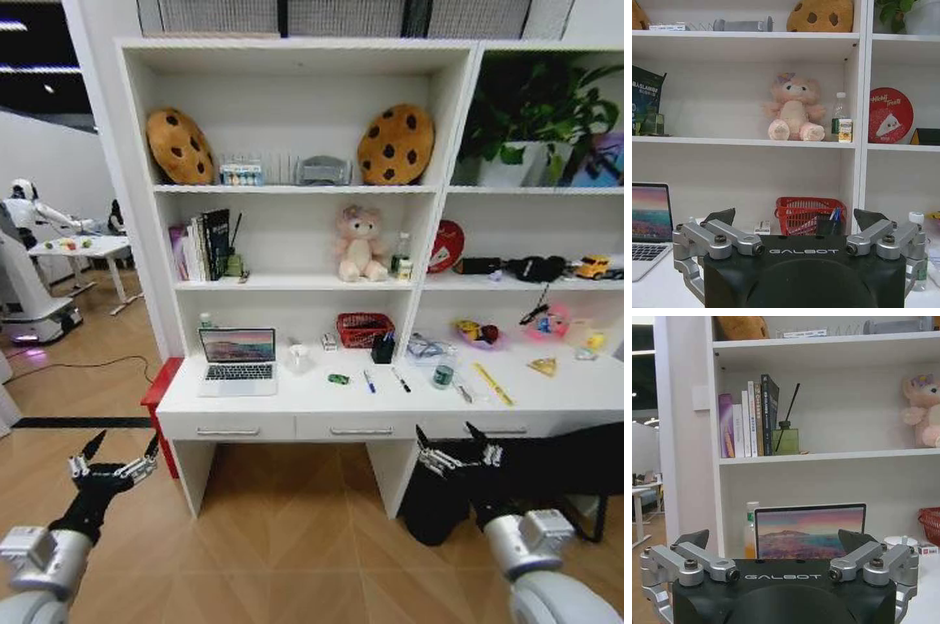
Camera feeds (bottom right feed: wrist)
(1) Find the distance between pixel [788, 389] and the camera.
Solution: 104.7 cm.
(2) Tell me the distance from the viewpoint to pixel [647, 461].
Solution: 558.9 cm.
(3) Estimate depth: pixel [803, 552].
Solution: 77.4 cm.
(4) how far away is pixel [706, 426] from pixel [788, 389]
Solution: 34.0 cm.
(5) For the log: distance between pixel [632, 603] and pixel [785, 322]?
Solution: 218.2 cm.
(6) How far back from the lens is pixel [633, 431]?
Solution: 553.1 cm.
